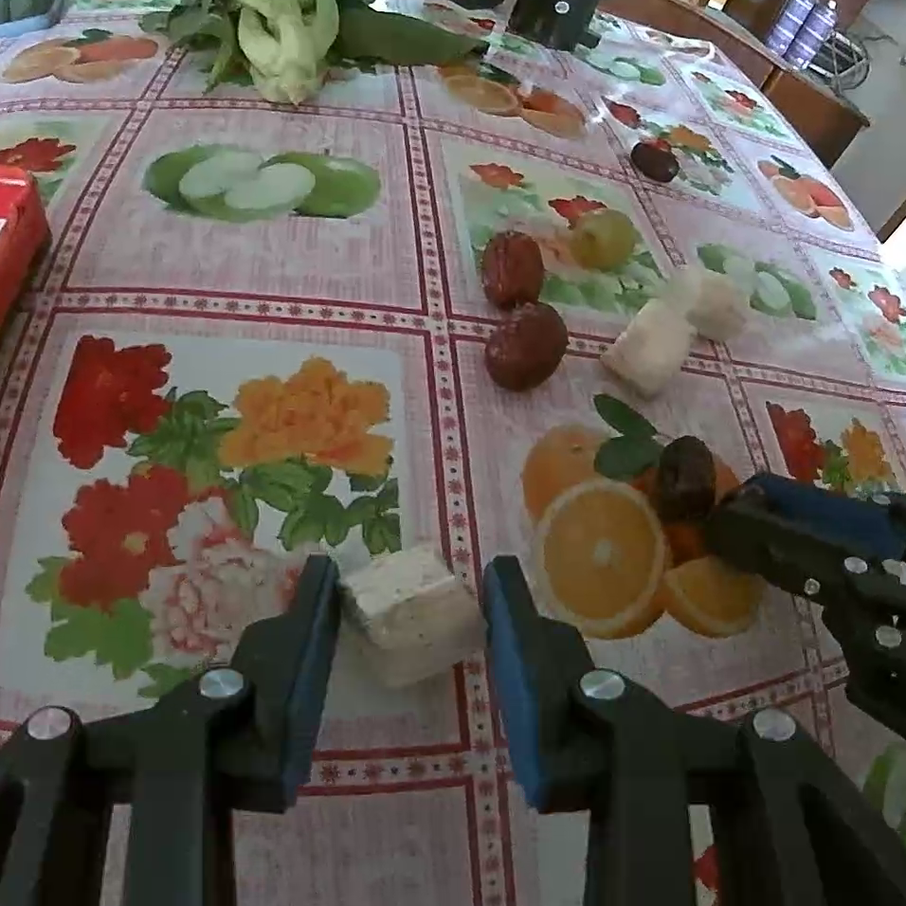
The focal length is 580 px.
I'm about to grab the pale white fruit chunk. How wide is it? 1 in
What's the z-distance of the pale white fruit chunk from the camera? 4 in
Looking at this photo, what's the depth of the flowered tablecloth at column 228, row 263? 7 in
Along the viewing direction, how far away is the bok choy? 8 in
